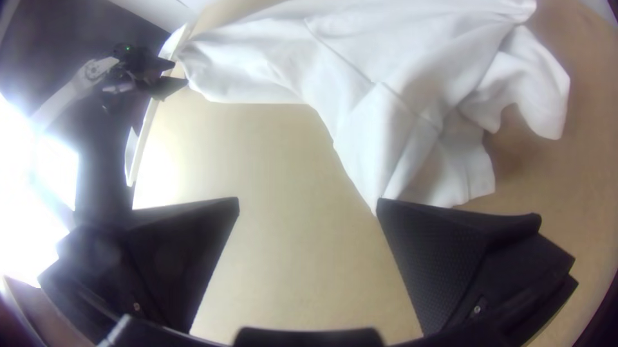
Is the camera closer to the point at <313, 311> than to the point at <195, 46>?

Yes.

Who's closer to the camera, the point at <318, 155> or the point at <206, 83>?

The point at <318, 155>.

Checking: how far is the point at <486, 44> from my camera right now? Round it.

Approx. 10 cm.

